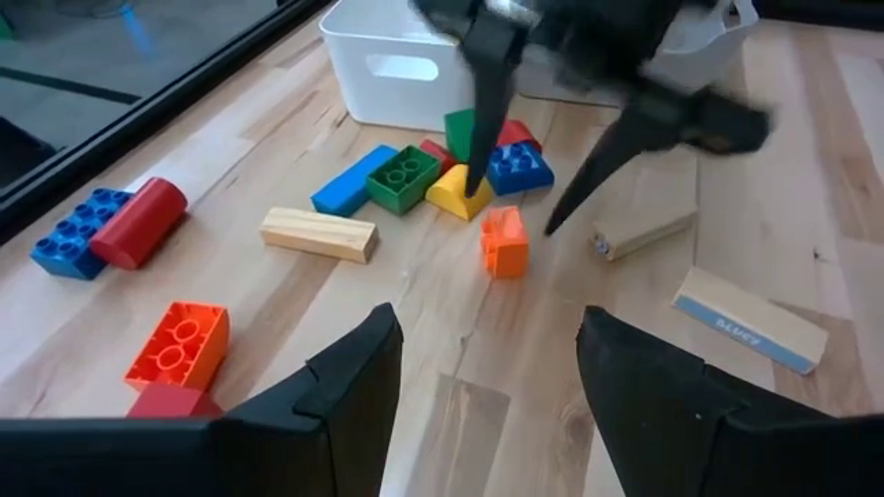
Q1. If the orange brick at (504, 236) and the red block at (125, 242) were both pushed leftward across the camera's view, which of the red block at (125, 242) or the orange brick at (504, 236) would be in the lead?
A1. The red block

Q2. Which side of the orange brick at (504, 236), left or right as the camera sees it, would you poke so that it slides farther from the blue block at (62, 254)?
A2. Left

